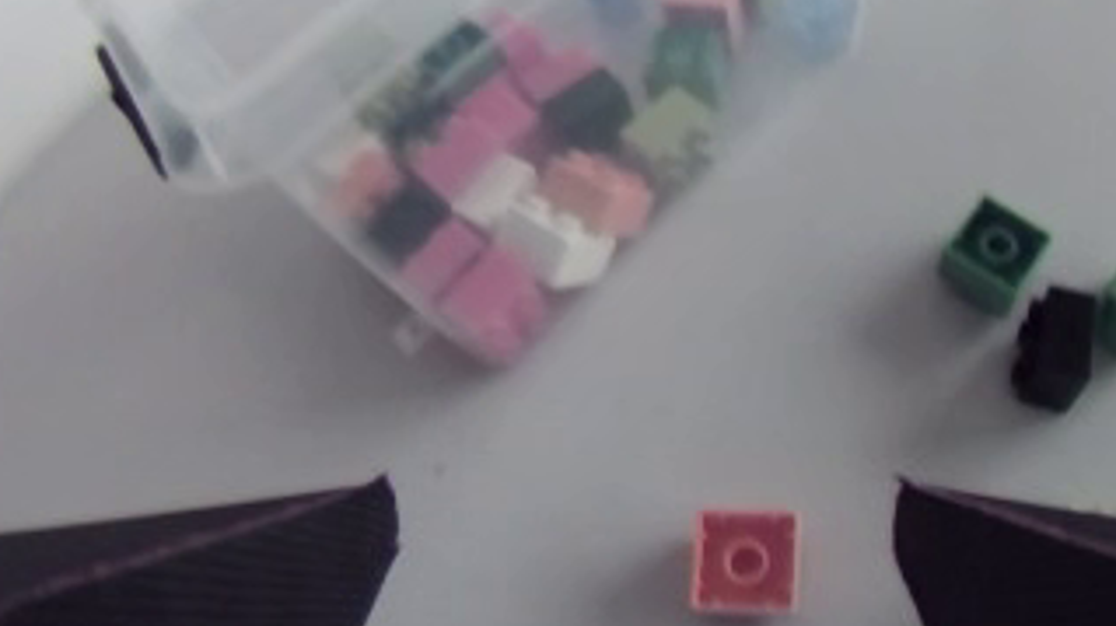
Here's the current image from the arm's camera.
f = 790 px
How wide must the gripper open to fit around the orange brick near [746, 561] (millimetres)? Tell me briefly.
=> 32 mm wide.
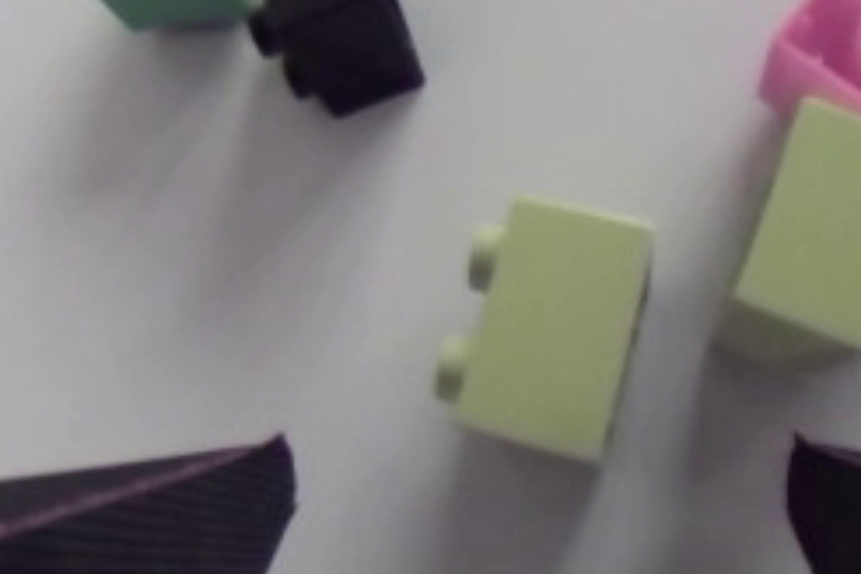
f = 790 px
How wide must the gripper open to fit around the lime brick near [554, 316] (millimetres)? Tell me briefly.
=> 20 mm wide.
